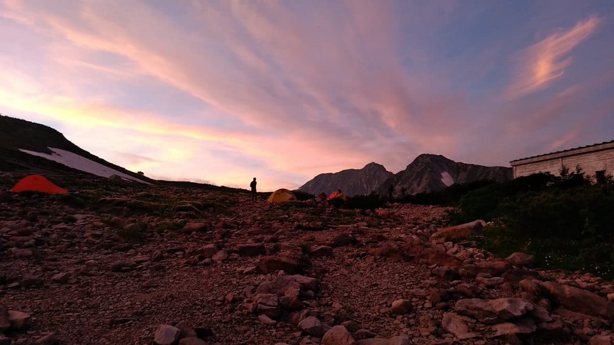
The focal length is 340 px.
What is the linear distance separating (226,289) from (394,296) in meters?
3.19

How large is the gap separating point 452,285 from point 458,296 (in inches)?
20.4

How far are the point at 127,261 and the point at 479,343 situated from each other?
7553 mm

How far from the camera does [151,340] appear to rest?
4.60 metres

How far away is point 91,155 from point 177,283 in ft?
230

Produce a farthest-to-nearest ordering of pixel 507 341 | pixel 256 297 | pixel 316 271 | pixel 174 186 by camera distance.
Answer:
pixel 174 186 → pixel 316 271 → pixel 256 297 → pixel 507 341

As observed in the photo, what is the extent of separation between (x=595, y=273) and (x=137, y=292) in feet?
29.4

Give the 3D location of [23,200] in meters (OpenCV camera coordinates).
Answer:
(-13.00, 1.29, 15.64)

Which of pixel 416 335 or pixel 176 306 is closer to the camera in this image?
pixel 416 335

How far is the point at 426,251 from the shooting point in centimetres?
862

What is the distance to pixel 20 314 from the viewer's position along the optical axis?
4988 mm

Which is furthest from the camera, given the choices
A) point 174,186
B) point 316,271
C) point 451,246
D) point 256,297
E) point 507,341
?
point 174,186

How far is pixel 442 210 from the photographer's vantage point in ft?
67.0

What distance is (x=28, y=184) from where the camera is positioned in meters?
18.3

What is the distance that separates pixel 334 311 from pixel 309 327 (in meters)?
0.90

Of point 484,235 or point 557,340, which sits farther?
point 484,235

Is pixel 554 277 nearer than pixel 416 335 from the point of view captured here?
No

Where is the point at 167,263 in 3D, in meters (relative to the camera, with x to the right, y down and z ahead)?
(-3.48, 2.27, 8.48)

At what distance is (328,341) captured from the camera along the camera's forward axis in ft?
14.7

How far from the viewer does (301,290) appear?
628 cm

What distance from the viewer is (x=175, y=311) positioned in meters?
5.62

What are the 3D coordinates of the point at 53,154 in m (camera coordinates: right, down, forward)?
(-37.54, -2.73, 50.56)

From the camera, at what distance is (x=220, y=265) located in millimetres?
8258
